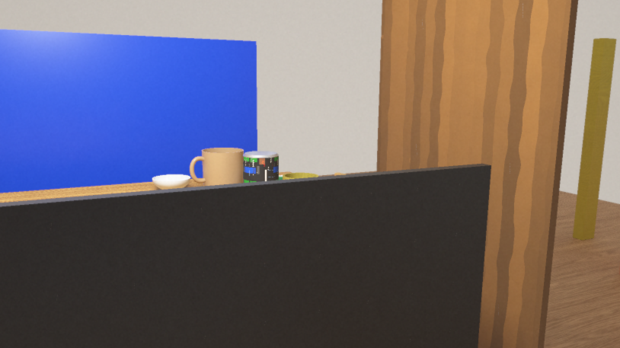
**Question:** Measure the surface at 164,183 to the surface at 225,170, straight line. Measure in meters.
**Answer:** 0.14

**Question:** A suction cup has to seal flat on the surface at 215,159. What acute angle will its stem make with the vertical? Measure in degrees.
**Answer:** 89

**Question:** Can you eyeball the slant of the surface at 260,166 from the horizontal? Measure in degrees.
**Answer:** 90

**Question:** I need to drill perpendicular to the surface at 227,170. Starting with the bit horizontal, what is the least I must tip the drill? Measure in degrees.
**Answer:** 2

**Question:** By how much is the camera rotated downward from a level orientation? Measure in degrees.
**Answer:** 10

